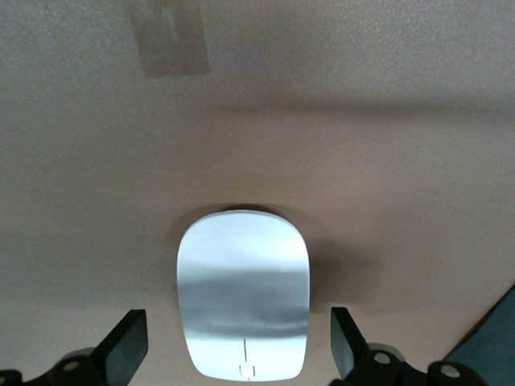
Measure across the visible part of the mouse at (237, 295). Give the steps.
True size ≈ 5.9 cm
Endpoints: (178, 295), (309, 295)
Apparent size = 309 - 178 = 131 px
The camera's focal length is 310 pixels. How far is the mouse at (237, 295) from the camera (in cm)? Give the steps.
Distance from the camera = focal length · true size / apparent size = 310 · 5.9 / 131 = 14.0 cm
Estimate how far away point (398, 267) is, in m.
0.15
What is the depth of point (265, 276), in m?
0.14
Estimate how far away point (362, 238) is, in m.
0.14
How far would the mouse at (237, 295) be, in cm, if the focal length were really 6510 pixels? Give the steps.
Distance from the camera = focal length · true size / apparent size = 6510 · 5.9 / 131 = 293.2 cm
